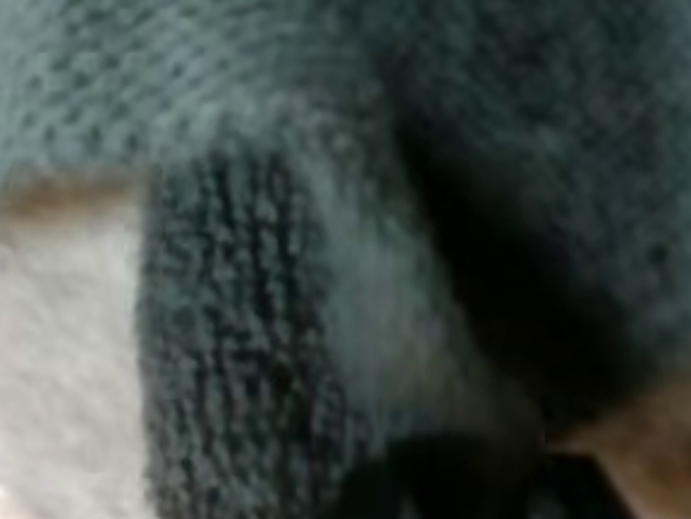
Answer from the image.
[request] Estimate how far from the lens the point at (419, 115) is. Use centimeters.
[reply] About 12.1 centimeters.
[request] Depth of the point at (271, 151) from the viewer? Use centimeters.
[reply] Its depth is about 12.0 centimeters.
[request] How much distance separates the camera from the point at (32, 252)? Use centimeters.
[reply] Roughly 21.2 centimeters from the viewpoint.
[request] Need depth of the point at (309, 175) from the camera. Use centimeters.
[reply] It's about 12.0 centimeters away.
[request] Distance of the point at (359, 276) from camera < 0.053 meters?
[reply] No
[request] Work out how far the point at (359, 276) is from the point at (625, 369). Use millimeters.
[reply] ~23 millimeters
